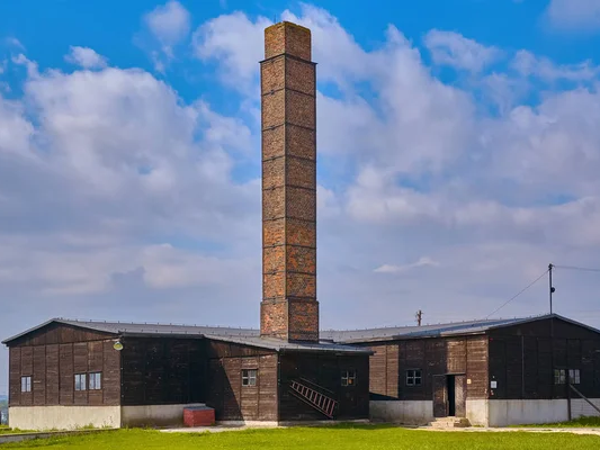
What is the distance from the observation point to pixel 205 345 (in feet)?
163

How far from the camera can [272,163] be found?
168ft

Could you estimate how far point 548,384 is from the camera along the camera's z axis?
49.5 m

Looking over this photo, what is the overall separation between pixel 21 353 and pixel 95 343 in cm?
846

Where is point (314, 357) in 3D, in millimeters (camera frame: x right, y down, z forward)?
(742, 6702, 46403)

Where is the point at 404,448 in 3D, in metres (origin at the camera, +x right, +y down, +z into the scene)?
(3.60, 7.68, 31.47)

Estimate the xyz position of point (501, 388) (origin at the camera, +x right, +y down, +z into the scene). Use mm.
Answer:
(10409, 8461, 47256)

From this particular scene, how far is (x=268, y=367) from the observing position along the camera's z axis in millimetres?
45509

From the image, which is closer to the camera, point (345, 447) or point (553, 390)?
point (345, 447)

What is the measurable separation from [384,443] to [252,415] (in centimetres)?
1289

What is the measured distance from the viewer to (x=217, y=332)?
5650cm

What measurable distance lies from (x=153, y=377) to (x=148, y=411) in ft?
5.70

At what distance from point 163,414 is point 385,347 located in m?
13.8

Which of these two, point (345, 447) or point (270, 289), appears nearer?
point (345, 447)

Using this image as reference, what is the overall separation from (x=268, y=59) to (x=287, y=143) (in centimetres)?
531

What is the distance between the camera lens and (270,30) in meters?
52.4

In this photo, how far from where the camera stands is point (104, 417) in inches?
1854

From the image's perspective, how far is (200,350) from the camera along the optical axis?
4981 cm

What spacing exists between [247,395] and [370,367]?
10331 mm

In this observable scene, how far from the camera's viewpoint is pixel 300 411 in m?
45.3
